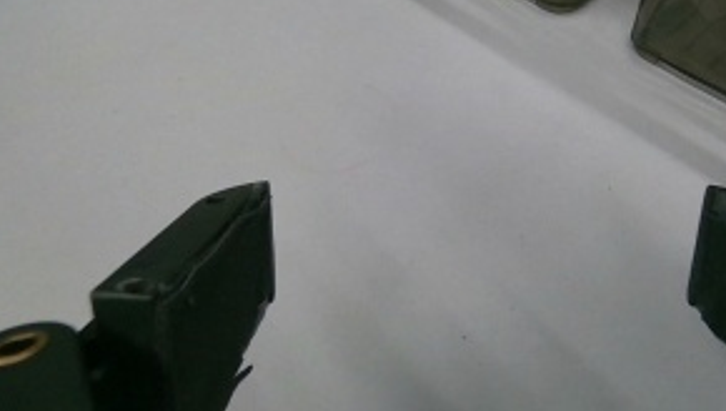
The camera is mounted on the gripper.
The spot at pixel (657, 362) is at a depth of 0.121 m.
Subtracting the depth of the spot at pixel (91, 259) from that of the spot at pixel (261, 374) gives -0.029 m.
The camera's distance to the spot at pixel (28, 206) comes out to 0.183 m.
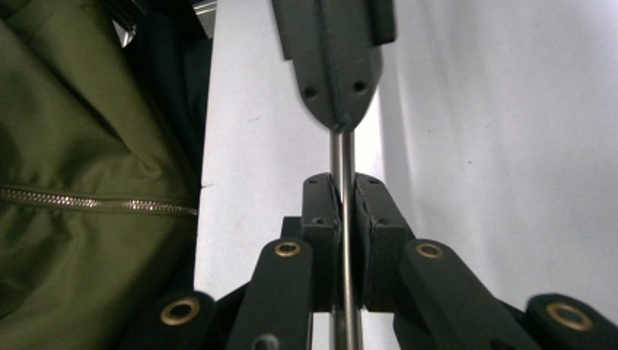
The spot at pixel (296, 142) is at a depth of 0.159 m.
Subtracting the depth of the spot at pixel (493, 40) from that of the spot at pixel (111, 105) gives 0.074 m.
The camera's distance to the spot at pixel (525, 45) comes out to 0.141 m.
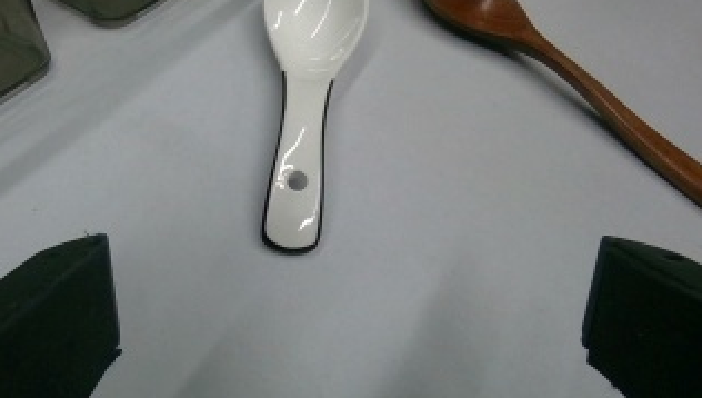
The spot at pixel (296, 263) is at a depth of 0.140 m.
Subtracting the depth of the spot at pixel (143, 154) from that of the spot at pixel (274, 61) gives 0.042 m.
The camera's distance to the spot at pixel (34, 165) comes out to 0.142 m.
